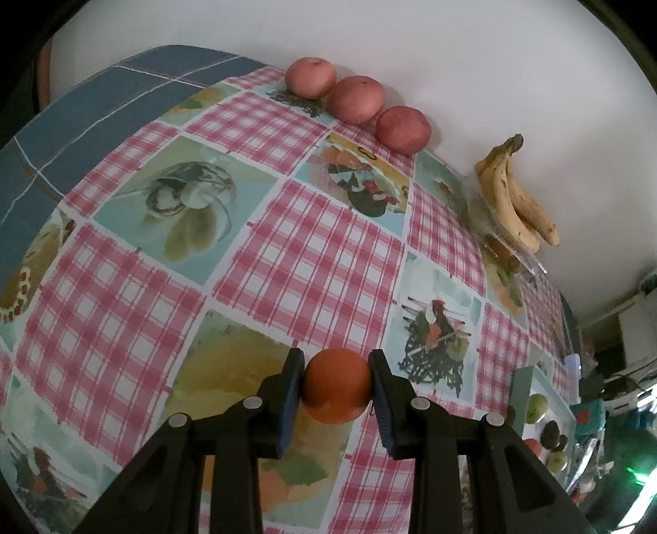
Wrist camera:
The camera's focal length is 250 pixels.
[request] gripper aperture needed for the round orange fruit?
[reply] I'd put it at 0.028m.
[request] Camera-to-round orange fruit range?
[reply] Roughly 0.094m from the viewpoint.
